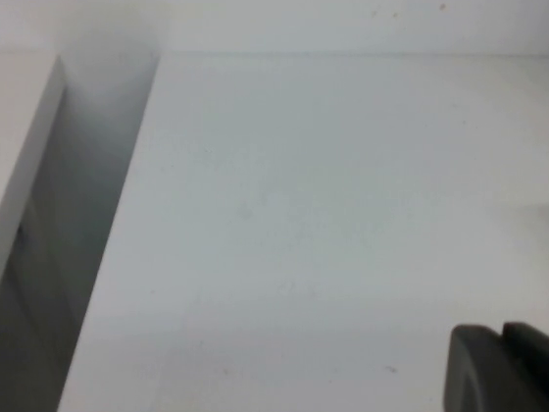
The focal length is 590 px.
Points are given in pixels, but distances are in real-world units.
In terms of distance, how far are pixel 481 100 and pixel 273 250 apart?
26.3cm

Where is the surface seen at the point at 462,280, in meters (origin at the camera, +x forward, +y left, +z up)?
(0.347, -0.109, -0.043)

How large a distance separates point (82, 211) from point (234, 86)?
0.271 m

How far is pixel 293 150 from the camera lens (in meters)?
0.450

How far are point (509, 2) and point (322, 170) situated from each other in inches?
10.65

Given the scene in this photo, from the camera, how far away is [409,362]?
301 millimetres

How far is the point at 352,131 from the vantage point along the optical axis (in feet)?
1.553

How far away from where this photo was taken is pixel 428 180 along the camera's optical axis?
0.424m

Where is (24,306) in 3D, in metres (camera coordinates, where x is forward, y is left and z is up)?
(0.627, 0.265, -0.107)

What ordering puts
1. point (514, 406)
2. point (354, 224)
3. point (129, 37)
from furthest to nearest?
point (129, 37), point (354, 224), point (514, 406)

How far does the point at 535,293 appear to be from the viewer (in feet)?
1.114

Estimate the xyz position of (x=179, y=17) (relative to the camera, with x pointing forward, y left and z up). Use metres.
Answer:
(0.549, 0.087, 0.174)

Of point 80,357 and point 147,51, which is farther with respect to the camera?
point 147,51

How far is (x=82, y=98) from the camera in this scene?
1.962 ft

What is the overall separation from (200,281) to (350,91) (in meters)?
0.257

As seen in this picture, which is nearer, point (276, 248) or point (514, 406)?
point (514, 406)

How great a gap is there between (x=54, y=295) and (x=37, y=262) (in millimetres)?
65

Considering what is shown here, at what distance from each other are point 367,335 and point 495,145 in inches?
8.77

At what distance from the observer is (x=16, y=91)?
51.8cm

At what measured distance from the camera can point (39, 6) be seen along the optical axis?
1.765 ft

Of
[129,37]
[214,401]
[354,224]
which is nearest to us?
[214,401]

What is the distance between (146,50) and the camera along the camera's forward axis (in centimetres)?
56.8

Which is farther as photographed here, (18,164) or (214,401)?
(18,164)
